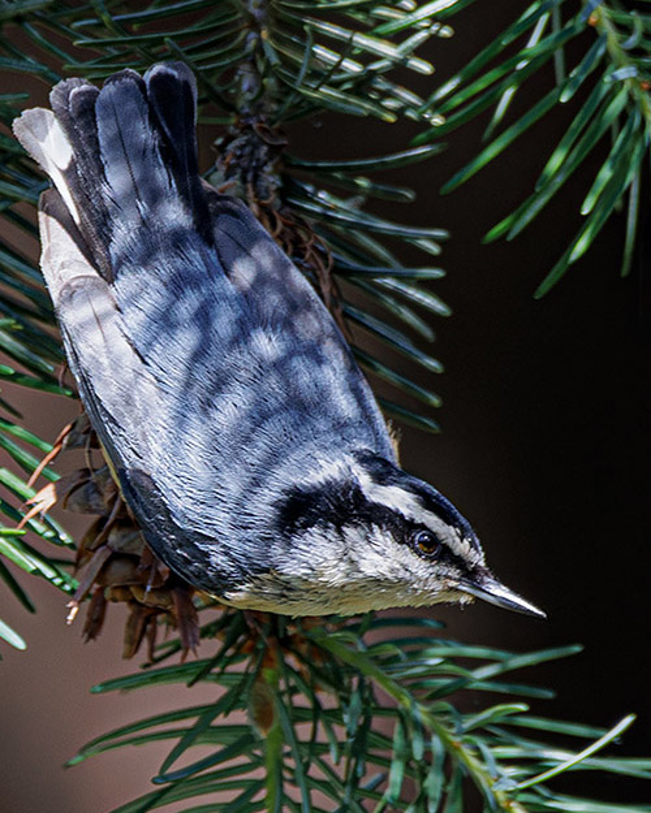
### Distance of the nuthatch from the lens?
roughly 9.1 inches

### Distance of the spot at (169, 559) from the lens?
roughly 8.6 inches

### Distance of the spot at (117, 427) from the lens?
roughly 8.9 inches

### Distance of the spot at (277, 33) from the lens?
roughly 9.2 inches

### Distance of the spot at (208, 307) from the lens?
roughly 9.3 inches

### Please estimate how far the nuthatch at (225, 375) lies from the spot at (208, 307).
roughly 0.5 inches

